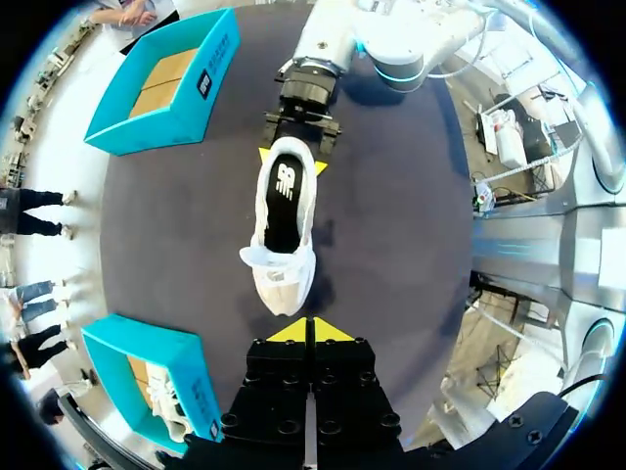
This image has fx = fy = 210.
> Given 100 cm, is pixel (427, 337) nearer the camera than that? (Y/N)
Y
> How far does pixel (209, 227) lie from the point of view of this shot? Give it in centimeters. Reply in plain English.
Maybe 36.2 cm.
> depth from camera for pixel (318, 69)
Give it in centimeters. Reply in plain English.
23.8 cm.
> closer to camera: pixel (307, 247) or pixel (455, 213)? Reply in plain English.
Pixel (307, 247) is in front.
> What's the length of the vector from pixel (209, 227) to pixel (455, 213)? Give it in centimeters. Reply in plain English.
It's about 54.3 cm.
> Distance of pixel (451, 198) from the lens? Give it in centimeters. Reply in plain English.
I'd say 40.7 cm.
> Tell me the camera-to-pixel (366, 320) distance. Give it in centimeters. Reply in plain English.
Estimated at 39.3 cm.
